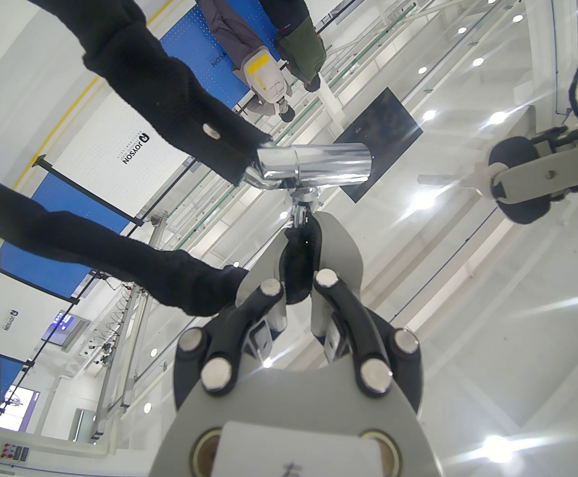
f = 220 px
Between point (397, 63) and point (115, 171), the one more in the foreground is point (115, 171).
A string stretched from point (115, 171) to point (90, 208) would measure 56 cm.
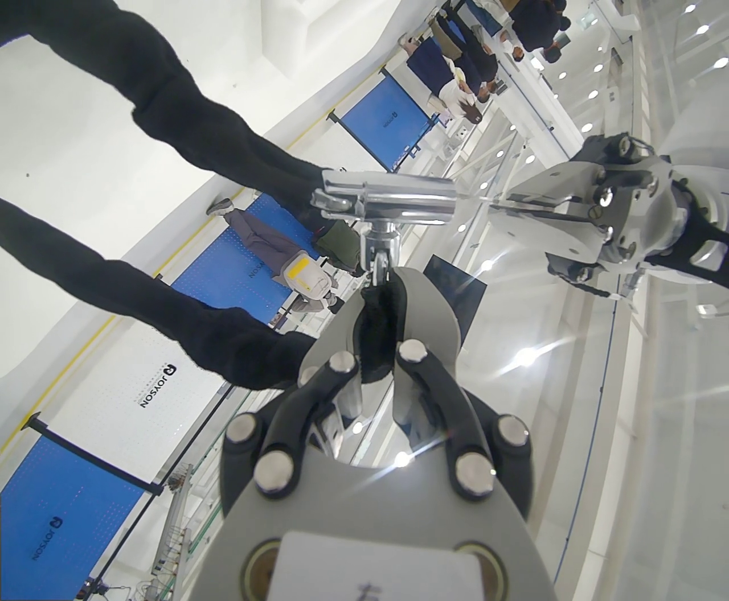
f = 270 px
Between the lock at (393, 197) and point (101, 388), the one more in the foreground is the lock at (393, 197).
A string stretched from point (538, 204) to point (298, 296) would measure 274 cm.
